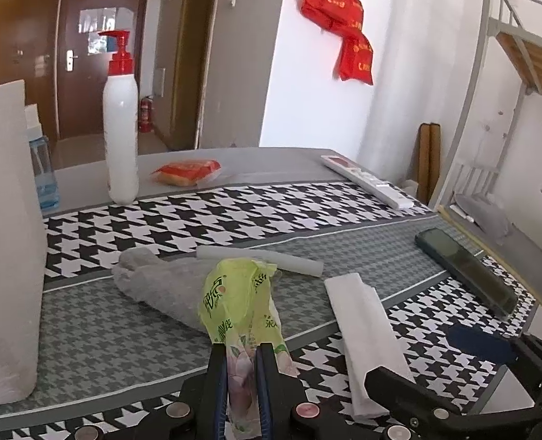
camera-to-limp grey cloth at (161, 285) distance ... 18.0cm
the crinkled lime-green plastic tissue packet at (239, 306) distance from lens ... 11.8cm
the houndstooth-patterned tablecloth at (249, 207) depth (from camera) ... 35.0cm
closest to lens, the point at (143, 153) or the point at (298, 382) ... the point at (298, 382)
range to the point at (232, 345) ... 10.8cm
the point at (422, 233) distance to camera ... 36.3cm
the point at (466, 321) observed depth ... 24.5cm
